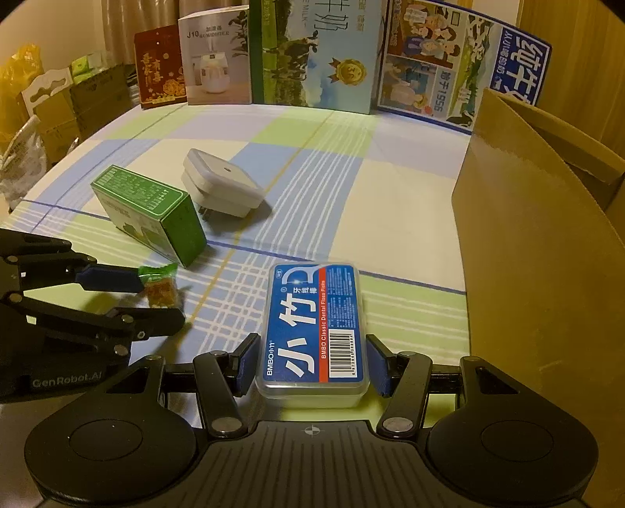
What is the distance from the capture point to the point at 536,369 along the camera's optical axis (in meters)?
0.091

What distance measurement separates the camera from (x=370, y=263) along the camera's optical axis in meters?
0.219

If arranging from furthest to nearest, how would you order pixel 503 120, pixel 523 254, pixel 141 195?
pixel 141 195, pixel 503 120, pixel 523 254

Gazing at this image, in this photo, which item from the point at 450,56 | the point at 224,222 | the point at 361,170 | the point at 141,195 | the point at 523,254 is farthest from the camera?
the point at 450,56

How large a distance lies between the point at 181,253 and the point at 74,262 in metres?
0.082

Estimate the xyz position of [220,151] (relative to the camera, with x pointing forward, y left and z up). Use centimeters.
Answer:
(32.9, 11.2, 14.7)

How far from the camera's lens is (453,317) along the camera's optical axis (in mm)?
189

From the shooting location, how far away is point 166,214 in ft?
0.566

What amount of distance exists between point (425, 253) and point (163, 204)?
0.203 meters

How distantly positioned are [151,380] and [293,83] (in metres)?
0.471

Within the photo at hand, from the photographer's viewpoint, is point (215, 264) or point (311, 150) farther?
point (311, 150)

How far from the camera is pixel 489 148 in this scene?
0.579 ft

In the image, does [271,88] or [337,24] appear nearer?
[337,24]

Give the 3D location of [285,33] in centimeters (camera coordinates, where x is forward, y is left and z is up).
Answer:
(33.6, 3.9, 35.9)

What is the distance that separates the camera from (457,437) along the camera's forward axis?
0.161ft

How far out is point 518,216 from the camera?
5.05 inches

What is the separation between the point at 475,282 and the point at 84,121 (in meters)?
1.258

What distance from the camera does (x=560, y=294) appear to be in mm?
84

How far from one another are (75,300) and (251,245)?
0.160 meters

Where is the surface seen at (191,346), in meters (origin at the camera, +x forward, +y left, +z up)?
(0.169, 0.076, -0.048)

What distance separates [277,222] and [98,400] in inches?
8.10

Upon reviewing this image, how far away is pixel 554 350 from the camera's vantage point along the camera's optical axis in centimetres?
8.1

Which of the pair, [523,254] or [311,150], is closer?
[523,254]
